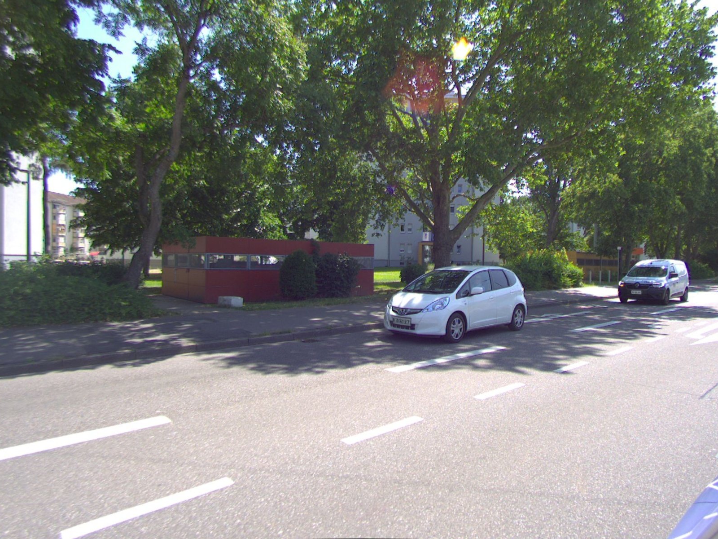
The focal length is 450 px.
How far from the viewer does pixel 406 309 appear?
9.04 meters

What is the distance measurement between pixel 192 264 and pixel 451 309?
10.9 metres

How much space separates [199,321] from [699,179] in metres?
36.6

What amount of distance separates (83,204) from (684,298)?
91.8 feet

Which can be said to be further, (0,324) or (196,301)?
(196,301)

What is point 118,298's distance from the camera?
10508mm

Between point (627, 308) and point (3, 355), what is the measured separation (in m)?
16.9

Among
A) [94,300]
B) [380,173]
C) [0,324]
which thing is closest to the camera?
[0,324]

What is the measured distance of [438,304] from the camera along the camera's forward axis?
351 inches

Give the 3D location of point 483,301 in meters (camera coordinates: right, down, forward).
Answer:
(2.64, 0.66, 9.46)

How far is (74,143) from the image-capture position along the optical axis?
10932 mm

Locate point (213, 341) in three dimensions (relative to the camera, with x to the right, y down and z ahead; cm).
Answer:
(-267, 127, 824)

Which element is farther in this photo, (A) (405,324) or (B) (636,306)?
(B) (636,306)

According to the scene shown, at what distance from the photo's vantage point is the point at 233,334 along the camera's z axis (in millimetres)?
8839

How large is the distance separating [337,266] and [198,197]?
906 centimetres

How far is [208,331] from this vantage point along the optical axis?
900 centimetres

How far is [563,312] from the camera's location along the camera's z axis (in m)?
14.0

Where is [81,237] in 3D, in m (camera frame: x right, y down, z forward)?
(-13.76, -1.52, 22.29)

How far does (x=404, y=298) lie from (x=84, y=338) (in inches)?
239

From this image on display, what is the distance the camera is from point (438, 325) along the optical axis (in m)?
8.72

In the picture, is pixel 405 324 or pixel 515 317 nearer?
pixel 405 324

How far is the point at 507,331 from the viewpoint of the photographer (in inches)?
399

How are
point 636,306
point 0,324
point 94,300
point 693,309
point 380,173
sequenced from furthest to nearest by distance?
point 380,173
point 636,306
point 693,309
point 94,300
point 0,324
